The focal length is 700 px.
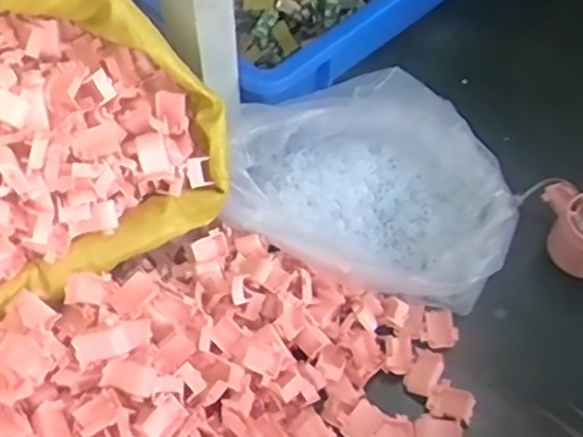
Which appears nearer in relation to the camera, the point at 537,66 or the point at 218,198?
the point at 218,198

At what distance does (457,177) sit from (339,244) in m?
0.131

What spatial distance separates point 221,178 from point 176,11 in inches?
4.96

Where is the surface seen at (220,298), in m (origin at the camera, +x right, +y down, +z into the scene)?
(-0.052, 0.058, 0.509)

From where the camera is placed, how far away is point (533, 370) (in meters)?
0.553

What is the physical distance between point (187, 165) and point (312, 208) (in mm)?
129

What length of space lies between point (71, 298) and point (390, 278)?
0.237m

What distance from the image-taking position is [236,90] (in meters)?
0.589

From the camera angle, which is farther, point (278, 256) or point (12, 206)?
point (278, 256)

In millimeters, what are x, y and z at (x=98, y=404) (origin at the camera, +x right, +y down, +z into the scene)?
(-124, 119, 446)

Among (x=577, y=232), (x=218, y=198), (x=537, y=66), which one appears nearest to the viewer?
(x=218, y=198)

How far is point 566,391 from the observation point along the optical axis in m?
0.541

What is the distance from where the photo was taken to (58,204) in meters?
0.455

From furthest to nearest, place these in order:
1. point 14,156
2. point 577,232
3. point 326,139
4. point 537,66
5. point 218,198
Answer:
point 537,66, point 326,139, point 577,232, point 218,198, point 14,156

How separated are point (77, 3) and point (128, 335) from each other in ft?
0.708

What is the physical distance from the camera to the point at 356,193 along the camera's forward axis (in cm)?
60.6

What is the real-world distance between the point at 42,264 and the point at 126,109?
0.121 meters

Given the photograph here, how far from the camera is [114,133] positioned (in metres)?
0.482

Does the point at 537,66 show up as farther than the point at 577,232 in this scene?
Yes

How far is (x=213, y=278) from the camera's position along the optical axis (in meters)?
0.513

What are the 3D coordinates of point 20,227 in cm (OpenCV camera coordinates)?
(-17.6, 0.6, 45.1)

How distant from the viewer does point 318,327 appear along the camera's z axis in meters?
0.533

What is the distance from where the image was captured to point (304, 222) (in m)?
0.561
